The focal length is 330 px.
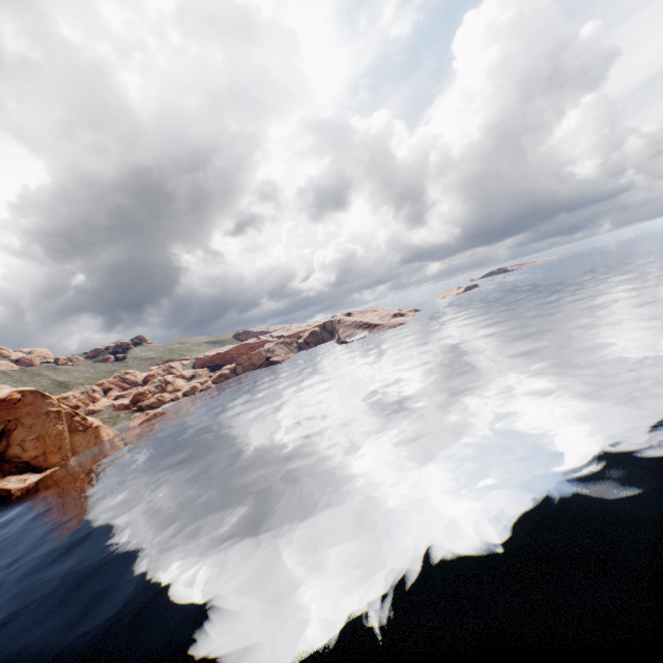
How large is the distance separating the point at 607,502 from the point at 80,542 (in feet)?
159

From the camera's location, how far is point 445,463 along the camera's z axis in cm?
2922

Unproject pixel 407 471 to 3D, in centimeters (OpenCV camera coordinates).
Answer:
(684, 1260, 2977)

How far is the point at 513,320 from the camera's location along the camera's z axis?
77562 mm

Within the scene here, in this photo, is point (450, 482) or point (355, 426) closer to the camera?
point (450, 482)

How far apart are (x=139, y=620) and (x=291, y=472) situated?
17070 mm

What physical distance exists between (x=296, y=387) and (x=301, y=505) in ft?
162

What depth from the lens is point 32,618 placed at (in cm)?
2595

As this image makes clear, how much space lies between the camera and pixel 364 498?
91.6 feet

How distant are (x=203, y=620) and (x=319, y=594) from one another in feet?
25.2

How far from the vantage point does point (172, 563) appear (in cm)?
2736

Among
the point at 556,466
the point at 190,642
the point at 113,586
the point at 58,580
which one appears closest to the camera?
the point at 190,642

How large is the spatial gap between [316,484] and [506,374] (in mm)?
30009

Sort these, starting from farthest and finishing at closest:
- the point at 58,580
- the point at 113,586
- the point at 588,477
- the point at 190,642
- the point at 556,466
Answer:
the point at 58,580, the point at 113,586, the point at 556,466, the point at 588,477, the point at 190,642

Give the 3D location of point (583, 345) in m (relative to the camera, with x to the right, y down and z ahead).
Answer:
(36.00, 2.00, 47.31)

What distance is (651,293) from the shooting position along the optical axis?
63.4 metres

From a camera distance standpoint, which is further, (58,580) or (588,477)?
(58,580)

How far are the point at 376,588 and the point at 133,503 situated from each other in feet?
120

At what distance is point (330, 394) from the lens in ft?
209

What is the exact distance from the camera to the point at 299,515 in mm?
28438

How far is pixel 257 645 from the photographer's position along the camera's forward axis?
59.0 ft

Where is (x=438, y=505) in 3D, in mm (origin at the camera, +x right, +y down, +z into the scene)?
(7853, 12710, 24281)
